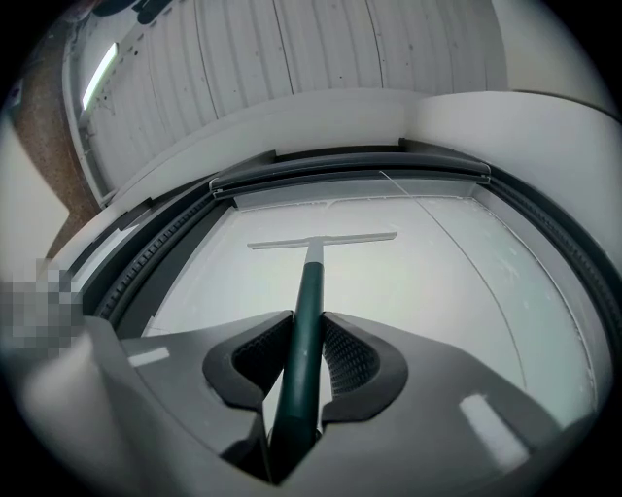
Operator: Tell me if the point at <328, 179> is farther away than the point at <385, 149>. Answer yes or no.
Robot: No
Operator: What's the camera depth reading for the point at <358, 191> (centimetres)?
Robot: 33.7
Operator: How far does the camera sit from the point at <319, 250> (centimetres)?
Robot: 14.8
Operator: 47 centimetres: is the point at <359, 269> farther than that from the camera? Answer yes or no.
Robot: No
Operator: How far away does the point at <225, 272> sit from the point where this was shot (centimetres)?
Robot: 22.5
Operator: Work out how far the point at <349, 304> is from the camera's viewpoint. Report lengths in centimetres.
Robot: 16.0
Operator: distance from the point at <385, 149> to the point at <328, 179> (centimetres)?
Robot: 78.5
